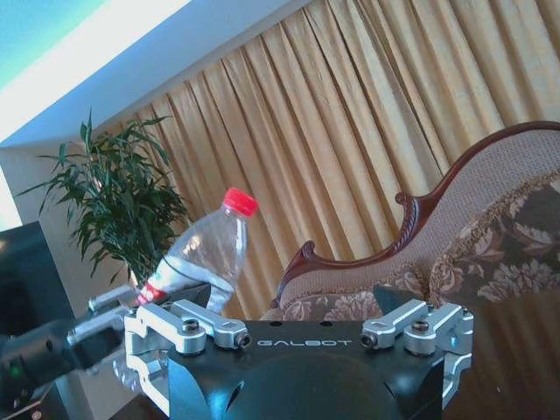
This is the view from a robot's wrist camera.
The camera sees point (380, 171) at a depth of 2.22 metres.
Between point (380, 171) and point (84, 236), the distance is 1.92 metres.
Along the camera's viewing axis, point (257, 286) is 2.68 metres out.
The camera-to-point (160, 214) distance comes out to 2.20 metres.
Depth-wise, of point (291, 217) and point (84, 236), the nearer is point (84, 236).
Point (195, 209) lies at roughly 2.77 metres from the camera.
